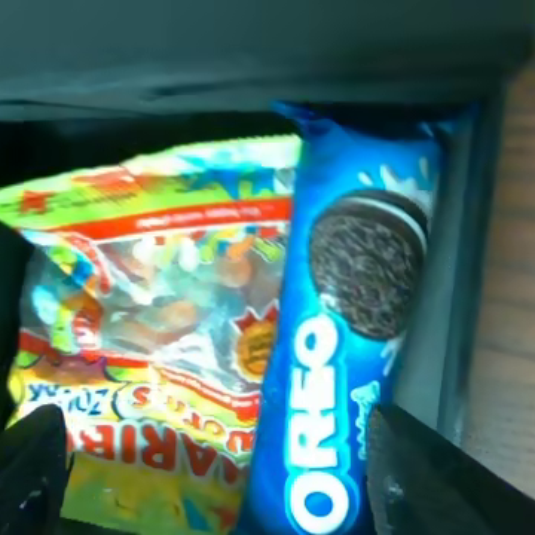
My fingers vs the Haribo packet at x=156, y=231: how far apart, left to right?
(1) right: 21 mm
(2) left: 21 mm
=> 2
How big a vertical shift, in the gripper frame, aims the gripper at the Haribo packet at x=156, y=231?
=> Up: 6 mm
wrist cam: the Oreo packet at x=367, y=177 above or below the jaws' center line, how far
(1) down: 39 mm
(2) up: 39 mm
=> 2
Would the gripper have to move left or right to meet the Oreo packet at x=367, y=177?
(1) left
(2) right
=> 2
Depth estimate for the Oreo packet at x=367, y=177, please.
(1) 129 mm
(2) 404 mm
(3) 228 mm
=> 1
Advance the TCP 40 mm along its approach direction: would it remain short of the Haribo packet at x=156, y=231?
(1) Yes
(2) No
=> 1
